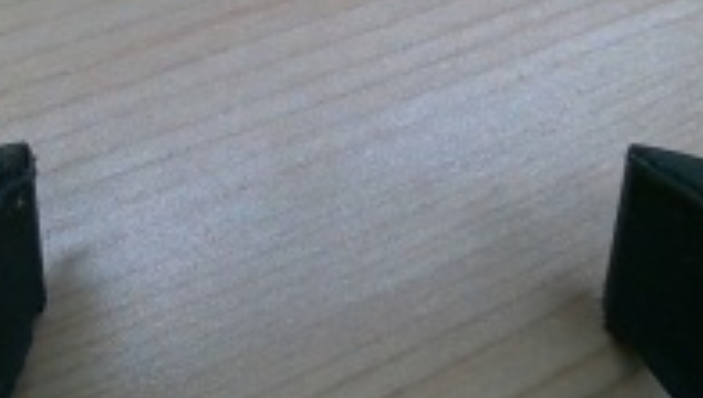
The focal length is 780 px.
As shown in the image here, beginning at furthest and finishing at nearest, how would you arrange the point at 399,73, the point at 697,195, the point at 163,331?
the point at 399,73
the point at 163,331
the point at 697,195

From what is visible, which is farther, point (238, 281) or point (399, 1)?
point (399, 1)

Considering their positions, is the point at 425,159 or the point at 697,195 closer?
the point at 697,195

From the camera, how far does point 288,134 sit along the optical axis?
0.12 meters

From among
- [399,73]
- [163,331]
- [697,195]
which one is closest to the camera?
[697,195]

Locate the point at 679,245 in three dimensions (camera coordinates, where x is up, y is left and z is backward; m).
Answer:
(-0.004, -0.033, -0.084)

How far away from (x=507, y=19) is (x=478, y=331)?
53 mm

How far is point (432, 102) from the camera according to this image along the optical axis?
12.1cm

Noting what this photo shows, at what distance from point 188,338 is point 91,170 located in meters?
0.03

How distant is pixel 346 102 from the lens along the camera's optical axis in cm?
11.9

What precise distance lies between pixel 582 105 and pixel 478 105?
1.6 centimetres

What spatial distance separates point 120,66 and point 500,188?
6.0 cm

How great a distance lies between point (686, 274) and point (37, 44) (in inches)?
3.75

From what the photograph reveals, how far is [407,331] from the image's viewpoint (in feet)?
0.35

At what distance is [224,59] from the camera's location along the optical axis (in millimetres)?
120

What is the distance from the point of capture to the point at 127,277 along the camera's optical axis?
0.340 feet

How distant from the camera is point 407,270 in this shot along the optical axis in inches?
4.29

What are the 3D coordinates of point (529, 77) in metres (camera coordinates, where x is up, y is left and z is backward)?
(0.019, -0.027, -0.125)

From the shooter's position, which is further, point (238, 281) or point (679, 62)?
point (679, 62)

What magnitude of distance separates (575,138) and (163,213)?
0.06 meters

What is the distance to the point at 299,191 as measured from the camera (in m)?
0.11

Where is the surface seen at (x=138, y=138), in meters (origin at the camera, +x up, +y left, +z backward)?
(0.009, 0.032, -0.113)

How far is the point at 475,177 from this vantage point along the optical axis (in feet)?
0.38
